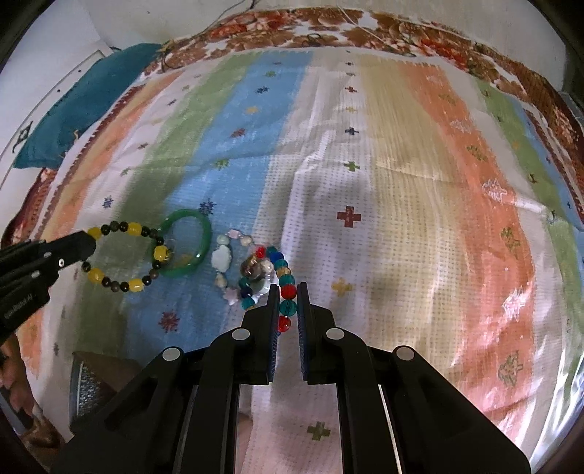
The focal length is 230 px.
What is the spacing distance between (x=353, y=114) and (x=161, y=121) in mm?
321

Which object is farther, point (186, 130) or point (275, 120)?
point (186, 130)

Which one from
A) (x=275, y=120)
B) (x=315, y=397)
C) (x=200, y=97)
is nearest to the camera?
(x=315, y=397)

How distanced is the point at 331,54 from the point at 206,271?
0.482 m

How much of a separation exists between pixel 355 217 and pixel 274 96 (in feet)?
0.774

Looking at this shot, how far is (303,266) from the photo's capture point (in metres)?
0.173

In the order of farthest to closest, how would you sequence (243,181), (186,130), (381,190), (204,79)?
(204,79), (186,130), (243,181), (381,190)

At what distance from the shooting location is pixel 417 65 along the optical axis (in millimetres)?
329

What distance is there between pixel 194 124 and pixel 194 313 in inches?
10.76

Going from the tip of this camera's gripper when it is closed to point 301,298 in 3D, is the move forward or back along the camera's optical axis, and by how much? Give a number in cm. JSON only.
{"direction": "back", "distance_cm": 2.5}

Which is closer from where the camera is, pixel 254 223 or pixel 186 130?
pixel 254 223

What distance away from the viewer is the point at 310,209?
0.193 meters

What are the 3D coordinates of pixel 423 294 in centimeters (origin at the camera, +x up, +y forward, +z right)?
(-4.5, 15.1, 10.4)

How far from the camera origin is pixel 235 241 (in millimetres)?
191

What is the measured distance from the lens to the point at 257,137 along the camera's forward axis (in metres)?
0.248

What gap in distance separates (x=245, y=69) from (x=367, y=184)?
371mm

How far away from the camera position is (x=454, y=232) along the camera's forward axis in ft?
0.543

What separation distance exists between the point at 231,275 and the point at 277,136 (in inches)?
6.52

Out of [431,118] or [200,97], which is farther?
[200,97]

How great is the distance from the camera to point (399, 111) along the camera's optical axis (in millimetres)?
246

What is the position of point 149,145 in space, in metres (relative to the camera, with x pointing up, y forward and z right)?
(0.150, 0.287, -0.229)

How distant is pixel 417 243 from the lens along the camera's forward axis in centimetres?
16.7

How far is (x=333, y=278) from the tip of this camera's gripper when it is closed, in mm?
48

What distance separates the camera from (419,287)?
154 mm

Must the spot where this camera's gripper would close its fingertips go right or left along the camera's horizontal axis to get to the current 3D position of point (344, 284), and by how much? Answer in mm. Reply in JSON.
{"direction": "right", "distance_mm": 39}

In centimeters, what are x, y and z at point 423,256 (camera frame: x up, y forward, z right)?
(-1.5, 16.2, 10.8)

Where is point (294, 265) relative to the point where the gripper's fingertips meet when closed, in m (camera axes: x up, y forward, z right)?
(0.015, 0.044, 0.001)
